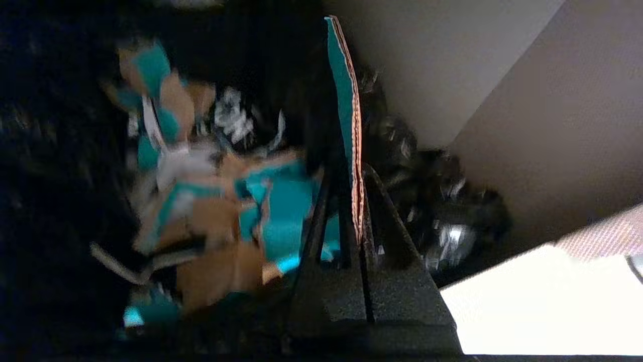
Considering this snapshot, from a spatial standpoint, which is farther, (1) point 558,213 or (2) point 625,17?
(1) point 558,213

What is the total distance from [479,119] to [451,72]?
43 millimetres

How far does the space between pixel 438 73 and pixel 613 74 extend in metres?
0.119

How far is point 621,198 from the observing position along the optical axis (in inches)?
7.00

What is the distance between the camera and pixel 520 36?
0.669ft

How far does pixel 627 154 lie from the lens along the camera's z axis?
0.562 feet

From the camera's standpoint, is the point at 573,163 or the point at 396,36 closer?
the point at 573,163

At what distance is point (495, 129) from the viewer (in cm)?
23.9

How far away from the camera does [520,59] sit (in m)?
0.208

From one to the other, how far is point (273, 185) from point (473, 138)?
0.646 feet

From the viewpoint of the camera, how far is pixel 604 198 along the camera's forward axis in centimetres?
18.6

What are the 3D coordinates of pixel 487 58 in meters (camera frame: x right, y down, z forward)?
(0.116, -0.088, 0.228)

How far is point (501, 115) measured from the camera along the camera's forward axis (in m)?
0.232

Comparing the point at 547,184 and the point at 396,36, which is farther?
the point at 396,36

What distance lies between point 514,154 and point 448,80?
78mm

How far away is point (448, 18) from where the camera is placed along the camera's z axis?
24.4 centimetres

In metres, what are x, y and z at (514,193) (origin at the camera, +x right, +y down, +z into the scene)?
(0.141, 0.007, 0.238)
